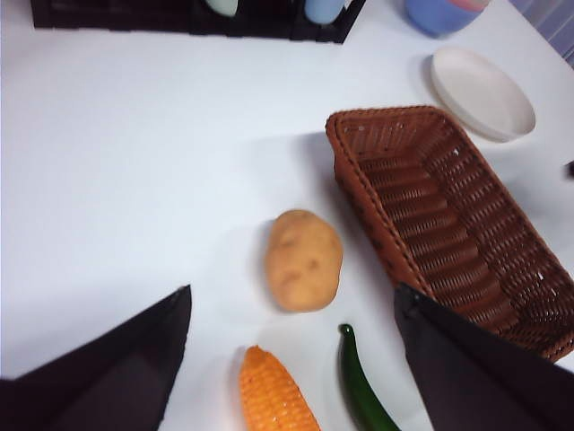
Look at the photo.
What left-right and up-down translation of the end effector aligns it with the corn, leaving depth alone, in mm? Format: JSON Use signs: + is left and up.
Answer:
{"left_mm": 14, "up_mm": -137}
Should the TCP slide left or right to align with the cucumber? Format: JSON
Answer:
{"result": "right"}
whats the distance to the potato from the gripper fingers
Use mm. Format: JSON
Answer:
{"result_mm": 183}
